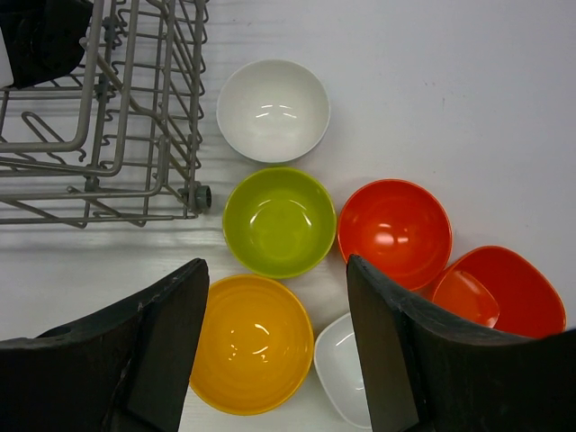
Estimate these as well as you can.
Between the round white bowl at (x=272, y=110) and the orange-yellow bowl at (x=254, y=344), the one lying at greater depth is the round white bowl.
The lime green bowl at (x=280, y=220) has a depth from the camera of 396 millimetres.
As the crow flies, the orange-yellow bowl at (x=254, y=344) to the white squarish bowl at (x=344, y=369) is 97 millimetres.
